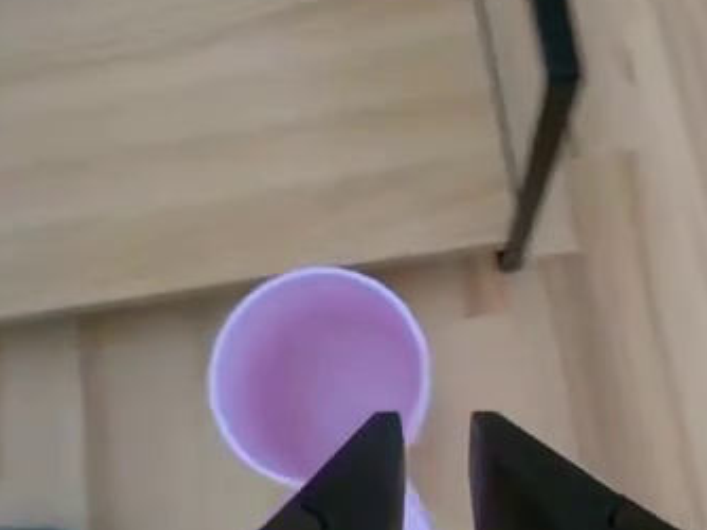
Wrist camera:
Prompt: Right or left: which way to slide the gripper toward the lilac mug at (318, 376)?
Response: left

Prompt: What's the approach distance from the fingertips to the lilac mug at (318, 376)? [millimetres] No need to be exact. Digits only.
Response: 226

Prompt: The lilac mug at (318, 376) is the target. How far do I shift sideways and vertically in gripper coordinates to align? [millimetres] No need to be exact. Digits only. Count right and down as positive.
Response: (-42, 96)

